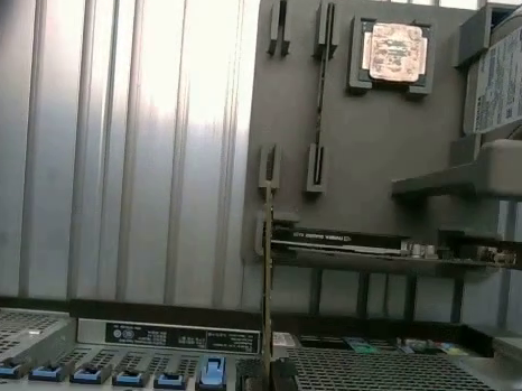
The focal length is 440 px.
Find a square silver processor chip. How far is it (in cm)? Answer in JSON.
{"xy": [394, 49], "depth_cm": 33.6}
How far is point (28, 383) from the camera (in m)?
0.208
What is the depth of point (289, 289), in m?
0.364
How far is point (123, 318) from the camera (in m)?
0.344
